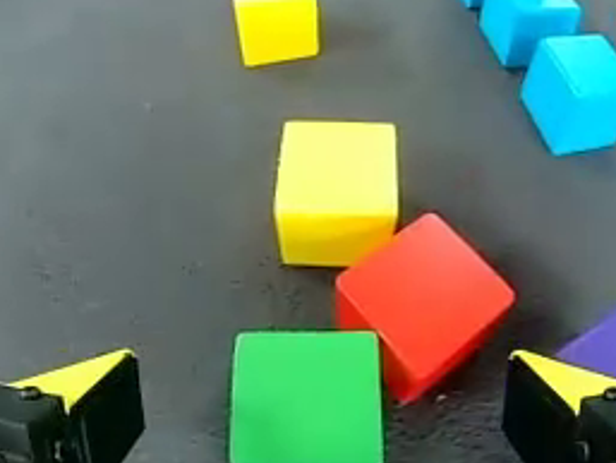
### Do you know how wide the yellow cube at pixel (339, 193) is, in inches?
1.1 in or so.

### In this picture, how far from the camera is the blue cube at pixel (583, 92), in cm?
Looks like 14.8 cm.

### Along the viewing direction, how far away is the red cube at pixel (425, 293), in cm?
I'd estimate 10.7 cm.

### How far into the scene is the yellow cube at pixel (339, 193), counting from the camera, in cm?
It's about 12.2 cm away.

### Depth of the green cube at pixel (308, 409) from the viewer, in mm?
I'd say 92 mm.

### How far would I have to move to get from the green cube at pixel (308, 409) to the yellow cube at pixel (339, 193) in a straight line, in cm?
Roughly 5.2 cm.

